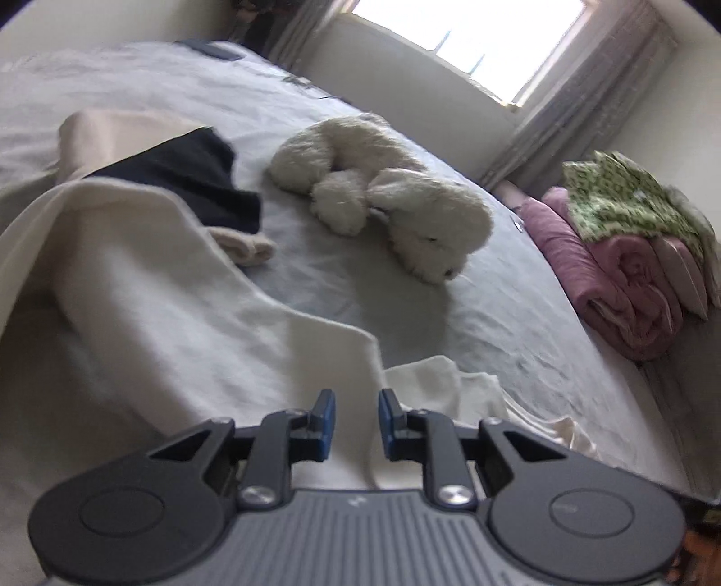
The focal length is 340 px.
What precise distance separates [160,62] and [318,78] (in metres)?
1.64

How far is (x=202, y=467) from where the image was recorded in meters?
0.07

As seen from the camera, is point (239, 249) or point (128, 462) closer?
point (128, 462)

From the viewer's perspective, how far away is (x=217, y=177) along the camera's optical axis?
222 mm

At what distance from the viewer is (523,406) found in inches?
12.30

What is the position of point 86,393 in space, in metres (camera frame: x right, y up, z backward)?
(-0.128, -0.036, -0.119)

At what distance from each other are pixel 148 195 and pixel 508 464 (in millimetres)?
174

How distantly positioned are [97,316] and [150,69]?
732mm

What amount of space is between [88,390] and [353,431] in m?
0.14

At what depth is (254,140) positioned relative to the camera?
0.41 m

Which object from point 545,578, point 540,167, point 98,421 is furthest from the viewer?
point 540,167

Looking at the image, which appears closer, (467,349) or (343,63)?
(467,349)

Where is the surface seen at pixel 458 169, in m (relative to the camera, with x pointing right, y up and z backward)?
(0.695, 0.999, -2.057)

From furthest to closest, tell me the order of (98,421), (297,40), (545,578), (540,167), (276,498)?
(540,167) > (297,40) > (98,421) > (276,498) > (545,578)

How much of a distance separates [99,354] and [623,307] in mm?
1066

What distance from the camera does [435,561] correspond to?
0.04 metres

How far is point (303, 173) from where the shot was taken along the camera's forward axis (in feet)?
1.13

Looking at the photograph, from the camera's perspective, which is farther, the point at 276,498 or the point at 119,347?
the point at 119,347

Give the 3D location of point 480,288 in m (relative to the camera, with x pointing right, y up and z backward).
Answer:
(0.178, 0.042, -0.460)

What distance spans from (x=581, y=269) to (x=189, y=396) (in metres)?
0.97

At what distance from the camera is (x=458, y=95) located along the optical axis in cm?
179.5

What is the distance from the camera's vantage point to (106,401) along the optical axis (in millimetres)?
124

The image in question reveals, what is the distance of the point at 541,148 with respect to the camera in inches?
70.04
